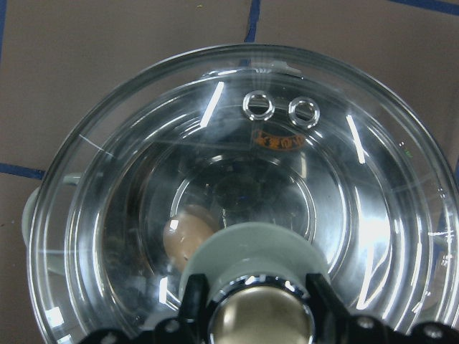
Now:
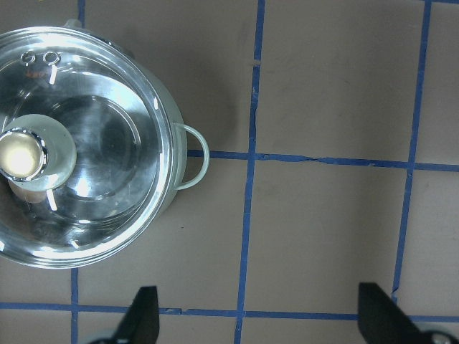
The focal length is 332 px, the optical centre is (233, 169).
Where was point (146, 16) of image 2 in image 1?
[337, 45]
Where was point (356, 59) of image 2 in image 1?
out of view
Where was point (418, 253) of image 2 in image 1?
out of view
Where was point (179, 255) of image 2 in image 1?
out of view
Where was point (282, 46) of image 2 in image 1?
out of view
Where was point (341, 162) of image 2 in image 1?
out of view
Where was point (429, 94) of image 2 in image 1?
out of view
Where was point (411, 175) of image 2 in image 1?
out of view
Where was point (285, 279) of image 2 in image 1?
out of view
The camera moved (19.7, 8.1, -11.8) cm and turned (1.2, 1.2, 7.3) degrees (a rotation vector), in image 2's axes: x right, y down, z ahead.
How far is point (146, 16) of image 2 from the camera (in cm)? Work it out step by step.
In image 1: (337, 45)
Lens distortion: small
Without the rotation = (337, 45) rotated by (-1.2, -1.2, -7.3) degrees = (313, 42)
Disparity in x = 313 - 146 = 167 px
Pixels from centre = 313 - 233 = 80 px
Depth = (focal length * move right - pixels from centre * move ahead) / disparity = (332 * 19.7 - 80 * (-11.8)) / 167 = (6540.4 - (-944)) / 167 = 7484.4 / 167 = 44.8 cm
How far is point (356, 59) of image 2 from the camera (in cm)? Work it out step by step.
In image 1: out of view, so can't triangulate
Estimated depth ≈ 46.6 cm
